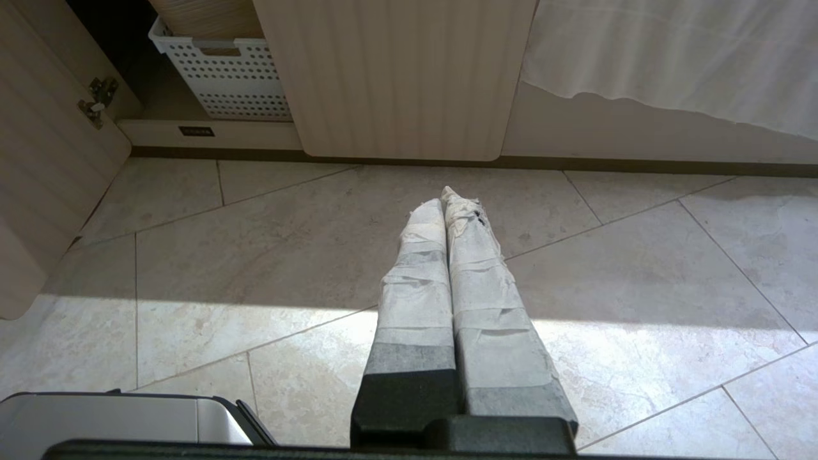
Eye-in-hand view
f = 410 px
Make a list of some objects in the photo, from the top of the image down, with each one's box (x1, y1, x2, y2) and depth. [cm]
- white cloth: [521, 0, 818, 139]; 61.2 cm
- beige wooden cabinet: [0, 0, 536, 319]; 68.9 cm
- white plastic basket: [149, 18, 292, 121]; 81.6 cm

